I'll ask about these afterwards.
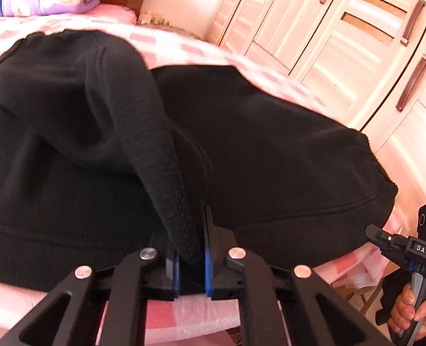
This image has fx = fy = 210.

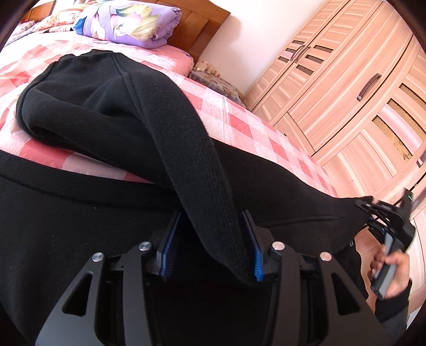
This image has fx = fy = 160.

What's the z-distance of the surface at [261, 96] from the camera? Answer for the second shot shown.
1.236 m
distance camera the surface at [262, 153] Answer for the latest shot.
0.308 m
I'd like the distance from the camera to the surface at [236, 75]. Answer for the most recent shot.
1.428 m
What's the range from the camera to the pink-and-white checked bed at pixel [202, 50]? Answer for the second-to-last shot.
0.442 m
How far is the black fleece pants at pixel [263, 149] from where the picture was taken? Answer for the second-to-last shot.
0.227 m
